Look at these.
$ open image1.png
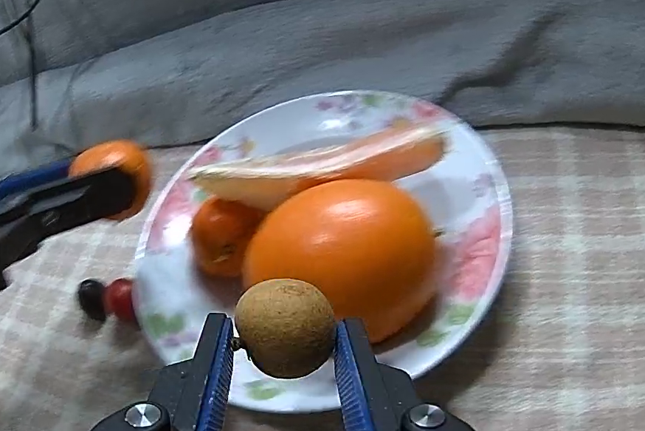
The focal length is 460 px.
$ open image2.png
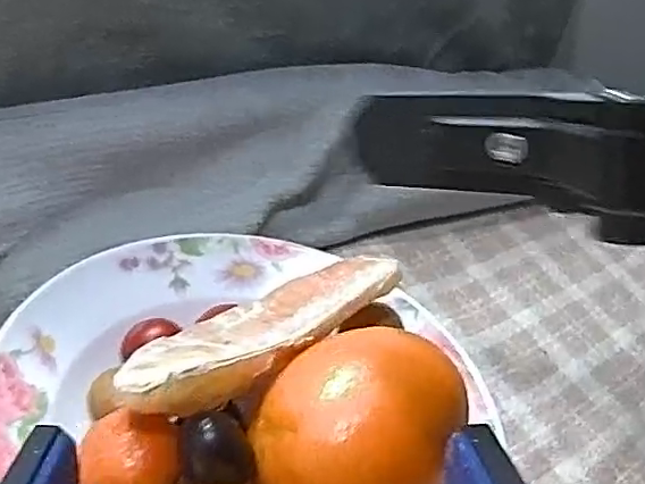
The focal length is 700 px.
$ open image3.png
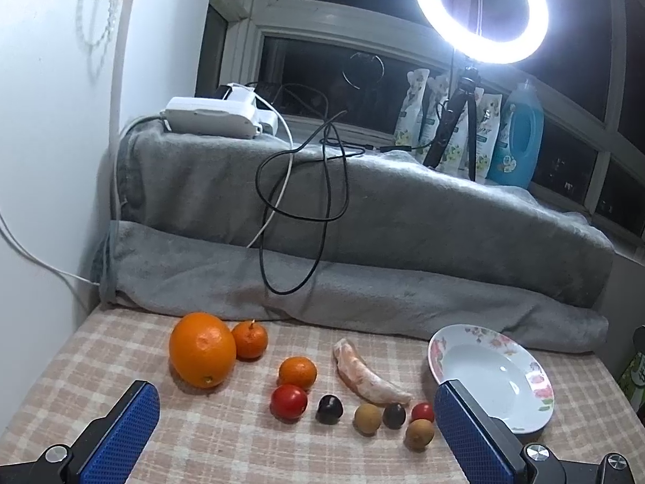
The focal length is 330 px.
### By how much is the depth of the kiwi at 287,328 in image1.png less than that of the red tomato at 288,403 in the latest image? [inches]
6.6

